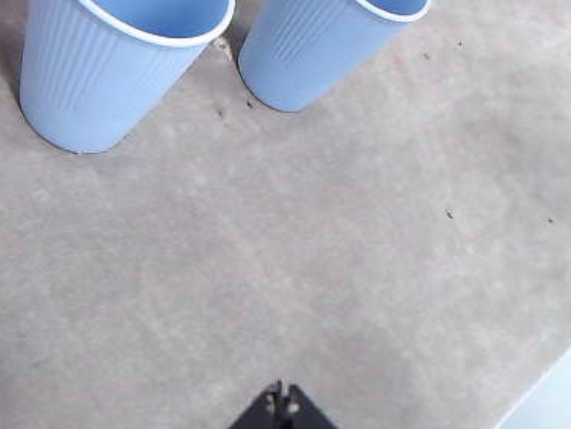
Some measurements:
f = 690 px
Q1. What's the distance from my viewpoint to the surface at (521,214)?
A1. ~53.7 centimetres.

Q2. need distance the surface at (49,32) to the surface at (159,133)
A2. ~10.8 centimetres.

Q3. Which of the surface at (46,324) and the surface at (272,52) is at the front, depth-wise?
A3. The surface at (46,324).

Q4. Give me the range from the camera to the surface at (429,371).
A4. ~41.5 centimetres.

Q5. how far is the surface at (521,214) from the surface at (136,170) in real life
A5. ~30.9 centimetres.

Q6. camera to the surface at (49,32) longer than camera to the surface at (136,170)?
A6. Nope.

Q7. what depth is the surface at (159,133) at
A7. ~39.4 centimetres.

